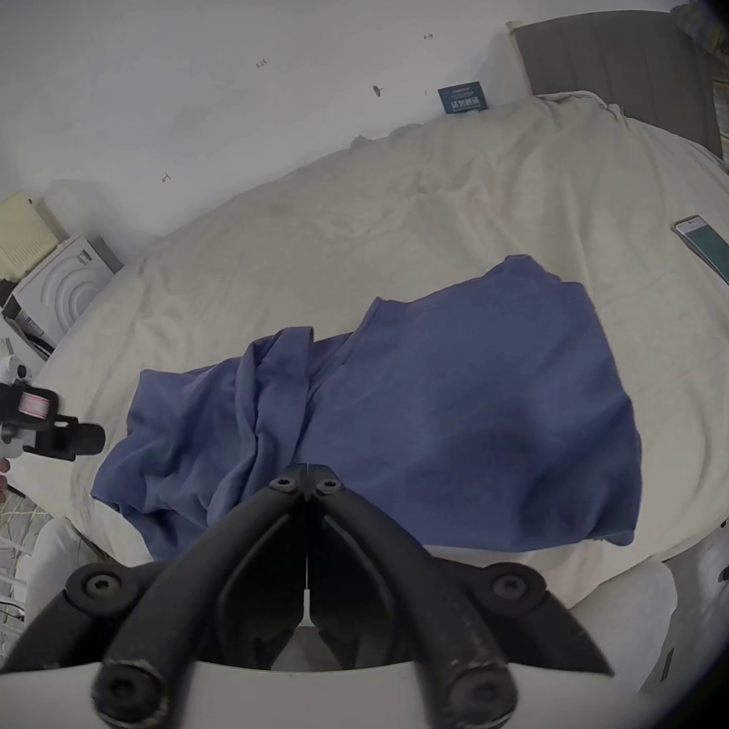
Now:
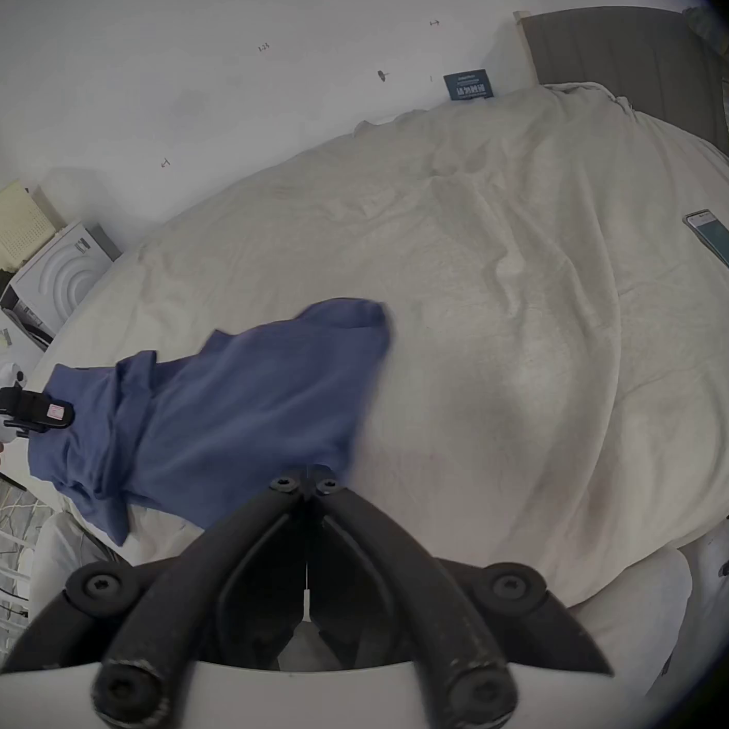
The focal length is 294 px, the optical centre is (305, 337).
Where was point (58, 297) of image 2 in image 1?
[59, 308]
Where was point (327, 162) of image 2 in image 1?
[321, 179]
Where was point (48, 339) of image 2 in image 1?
[49, 349]
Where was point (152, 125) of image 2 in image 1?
[153, 140]
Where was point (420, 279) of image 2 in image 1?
[402, 296]
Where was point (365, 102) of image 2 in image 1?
[360, 117]
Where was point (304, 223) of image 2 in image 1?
[296, 241]
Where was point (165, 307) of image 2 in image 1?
[162, 322]
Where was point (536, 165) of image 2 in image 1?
[522, 178]
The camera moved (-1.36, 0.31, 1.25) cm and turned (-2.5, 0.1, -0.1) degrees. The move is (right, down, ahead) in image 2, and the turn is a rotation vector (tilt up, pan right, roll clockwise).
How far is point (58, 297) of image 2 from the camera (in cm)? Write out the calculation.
Same point in image 1: (59, 308)
Lens distortion: too large to triangulate
Depth: about 105.0 cm
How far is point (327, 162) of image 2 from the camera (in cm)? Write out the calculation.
Same point in image 1: (321, 179)
Lens distortion: too large to triangulate
Depth: about 61.8 cm
